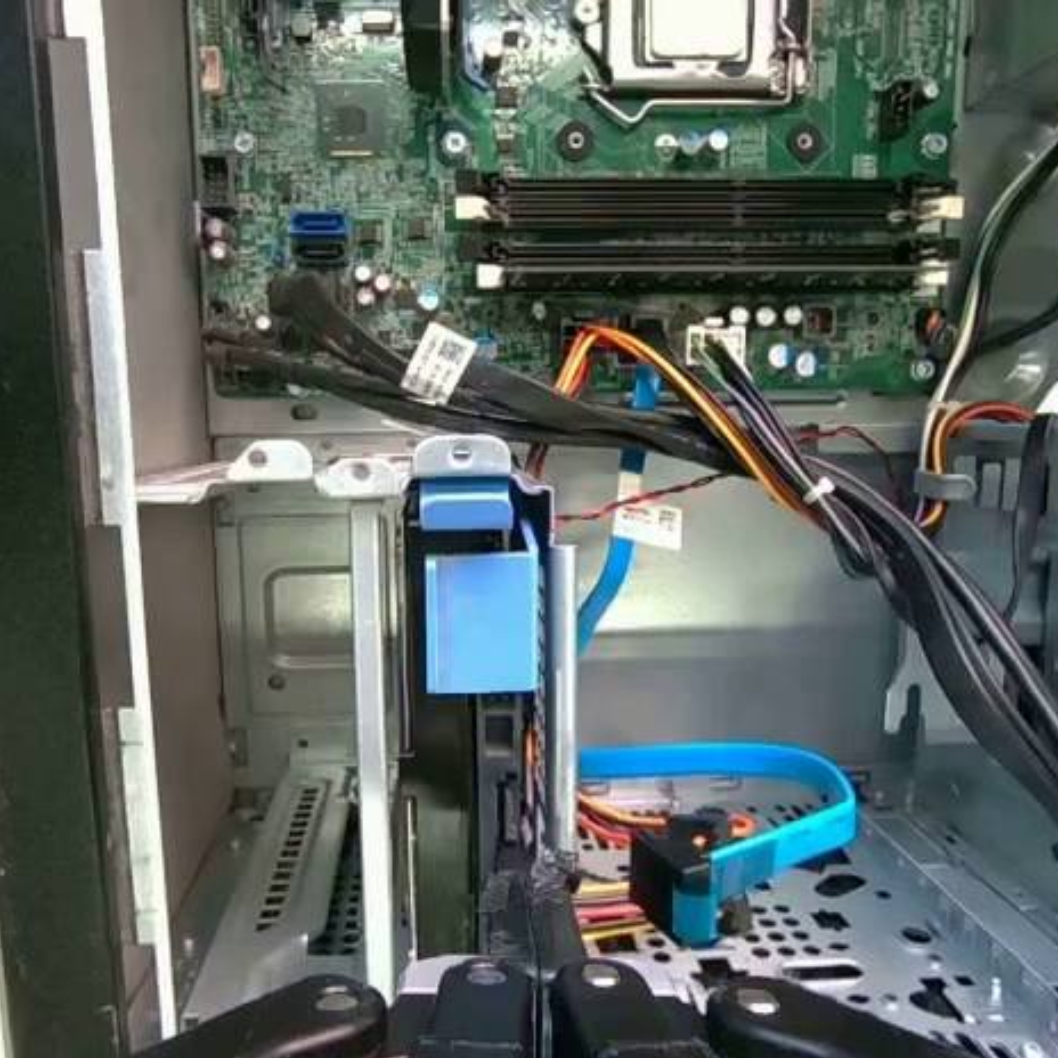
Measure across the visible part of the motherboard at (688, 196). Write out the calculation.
Physical span ≈ 23.7 cm
Edges: (199, 196), (954, 196)
Apparent span = 954 - 199 = 755 px
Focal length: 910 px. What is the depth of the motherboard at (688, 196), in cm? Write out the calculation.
Distance from the camera = focal length * physical span / apparent span = 910 * 23.7 / 755 = 28.6 cm
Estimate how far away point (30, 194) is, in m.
0.14
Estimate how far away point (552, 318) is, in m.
0.29
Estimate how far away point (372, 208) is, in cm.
28.7
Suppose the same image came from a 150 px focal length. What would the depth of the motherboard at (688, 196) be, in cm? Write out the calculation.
Distance from the camera = focal length * physical span / apparent span = 150 * 23.7 / 755 = 4.7 cm
